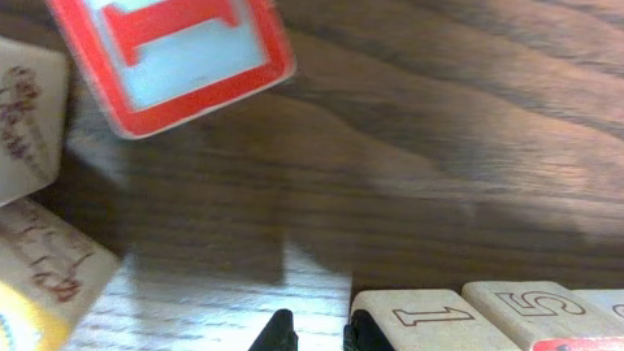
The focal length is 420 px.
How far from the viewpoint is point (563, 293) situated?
0.366ft

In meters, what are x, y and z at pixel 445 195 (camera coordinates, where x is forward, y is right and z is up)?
(0.110, 0.035, -0.005)

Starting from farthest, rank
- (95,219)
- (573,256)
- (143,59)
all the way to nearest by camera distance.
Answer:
1. (573,256)
2. (95,219)
3. (143,59)

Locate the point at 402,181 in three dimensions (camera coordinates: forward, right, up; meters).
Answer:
(0.108, 0.023, -0.002)

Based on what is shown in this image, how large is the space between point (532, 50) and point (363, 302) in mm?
77

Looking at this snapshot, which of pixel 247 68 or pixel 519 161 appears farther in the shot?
pixel 519 161

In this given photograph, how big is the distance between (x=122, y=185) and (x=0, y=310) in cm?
3.6

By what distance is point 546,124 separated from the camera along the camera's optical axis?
0.364 feet

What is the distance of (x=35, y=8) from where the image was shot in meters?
0.089

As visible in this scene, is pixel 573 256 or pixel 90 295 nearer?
pixel 90 295

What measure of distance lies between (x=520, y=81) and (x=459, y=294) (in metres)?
0.059

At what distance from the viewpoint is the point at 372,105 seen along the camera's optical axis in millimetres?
103

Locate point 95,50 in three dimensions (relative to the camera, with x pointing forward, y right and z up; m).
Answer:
(0.065, -0.033, 0.019)

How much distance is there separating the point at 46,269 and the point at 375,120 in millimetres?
77

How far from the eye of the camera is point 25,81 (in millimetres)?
75

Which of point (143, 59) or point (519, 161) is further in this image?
point (519, 161)

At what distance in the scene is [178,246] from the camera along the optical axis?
0.336 ft

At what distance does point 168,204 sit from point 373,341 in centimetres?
5.6

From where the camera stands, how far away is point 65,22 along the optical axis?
0.064 m

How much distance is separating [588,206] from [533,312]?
3.9 centimetres

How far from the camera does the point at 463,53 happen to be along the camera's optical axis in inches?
4.11

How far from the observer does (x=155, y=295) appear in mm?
104

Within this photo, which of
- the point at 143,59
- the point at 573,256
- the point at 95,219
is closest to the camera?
the point at 143,59
